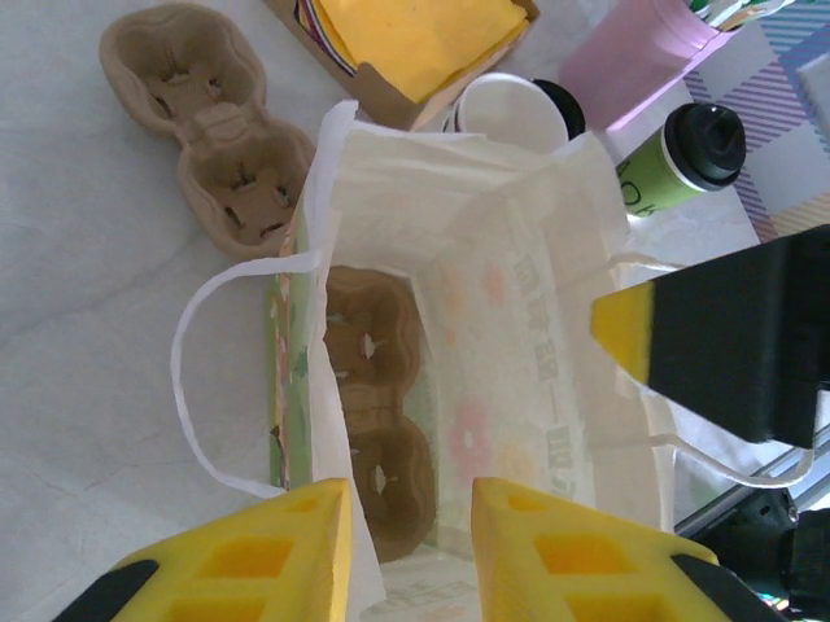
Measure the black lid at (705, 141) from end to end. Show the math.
Physical size ≈ 8.1 cm
Opposite edges: (705, 104), (705, 189)
Size in the image = 189 − 104 = 85 px
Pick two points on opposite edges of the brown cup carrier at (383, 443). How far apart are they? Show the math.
Physical size ≈ 21.1 cm
Opposite edges: (367, 271), (395, 558)
Size in the image = √((395 − 367)² + (558 − 271)²) = 288 px
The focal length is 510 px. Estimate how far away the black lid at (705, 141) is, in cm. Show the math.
Distance = focal length × physical size ÷ size in the image = 510 × 8.1 ÷ 85 = 48.6 cm
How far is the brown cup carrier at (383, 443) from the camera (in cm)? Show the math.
Distance = focal length × physical size ÷ size in the image = 510 × 21.1 ÷ 288 = 37.4 cm
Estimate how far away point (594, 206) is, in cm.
25.6
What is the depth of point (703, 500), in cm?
51.2
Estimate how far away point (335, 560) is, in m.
0.075
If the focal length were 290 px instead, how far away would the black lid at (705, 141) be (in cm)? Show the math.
Distance = focal length × physical size ÷ size in the image = 290 × 8.1 ÷ 85 = 27.6 cm
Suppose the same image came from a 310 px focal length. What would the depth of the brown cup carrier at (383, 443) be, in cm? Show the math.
Distance = focal length × physical size ÷ size in the image = 310 × 21.1 ÷ 288 = 22.7 cm
